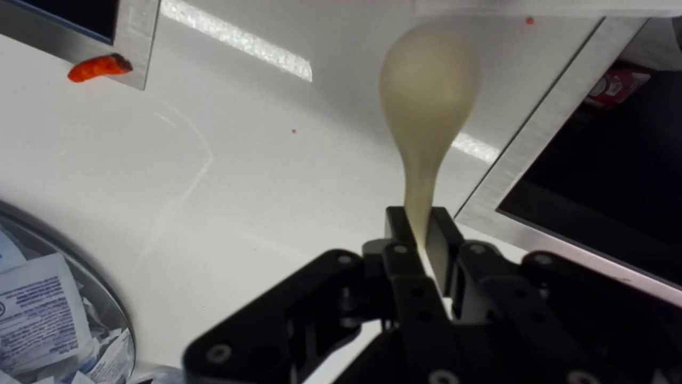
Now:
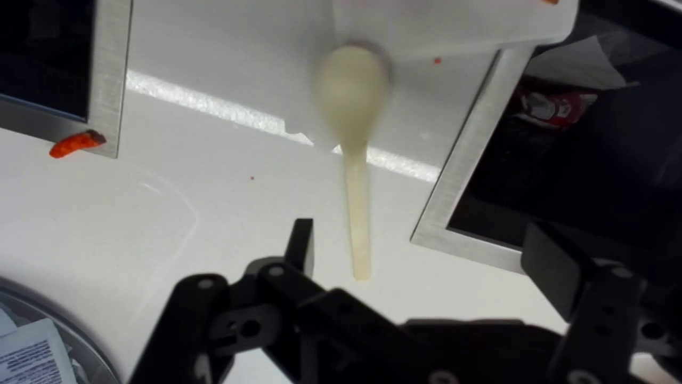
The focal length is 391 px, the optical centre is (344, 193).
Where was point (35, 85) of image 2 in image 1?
out of view
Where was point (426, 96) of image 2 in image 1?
[507, 62]
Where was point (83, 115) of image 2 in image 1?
[108, 35]
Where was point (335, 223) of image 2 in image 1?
[376, 191]
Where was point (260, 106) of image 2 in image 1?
[315, 51]
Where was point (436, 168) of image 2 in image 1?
[498, 146]
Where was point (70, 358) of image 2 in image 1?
[81, 296]
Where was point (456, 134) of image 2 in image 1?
[531, 110]
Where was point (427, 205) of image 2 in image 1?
[479, 184]
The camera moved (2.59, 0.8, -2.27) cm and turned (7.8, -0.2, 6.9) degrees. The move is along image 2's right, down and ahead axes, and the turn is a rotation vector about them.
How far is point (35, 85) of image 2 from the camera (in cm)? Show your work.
In image 1: out of view, so can't triangulate
Depth by eye ≈ 20.5 cm
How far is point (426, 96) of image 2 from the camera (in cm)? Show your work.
In image 1: (507, 62)
Lens distortion: small
With the camera's turn undone = (507, 62) rotated by (-7.8, 0.2, -6.9) degrees = (489, 101)
Disparity in x = 489 - 426 = 63 px
Pixels from centre = 489 - 344 = 145 px
Depth = (focal length * move right - pixels from centre * move ahead) / disparity = (391 * 2.59 - 145 * (-2.27)) / 63 = (1012.69 - (-329.15)) / 63 = 1341.84 / 63 = 21.3 cm
